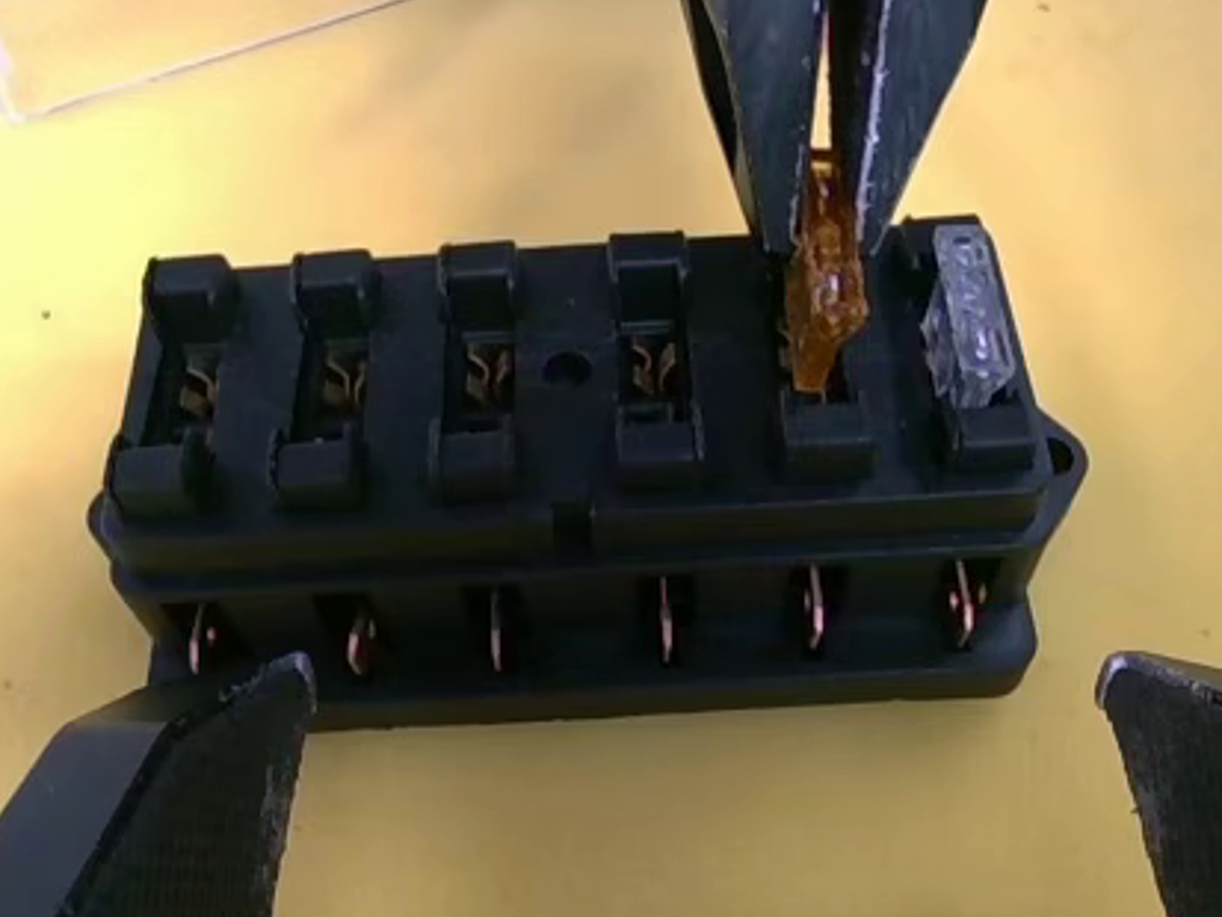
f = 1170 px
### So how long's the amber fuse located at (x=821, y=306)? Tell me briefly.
I make the amber fuse located at (x=821, y=306) about 23 millimeters.

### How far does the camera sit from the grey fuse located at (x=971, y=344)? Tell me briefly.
Maybe 117 millimeters.

